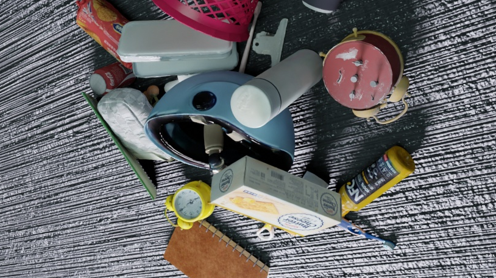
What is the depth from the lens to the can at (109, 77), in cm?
113.8
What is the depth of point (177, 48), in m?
0.98
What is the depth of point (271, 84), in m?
0.85
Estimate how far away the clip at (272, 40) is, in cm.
98.3
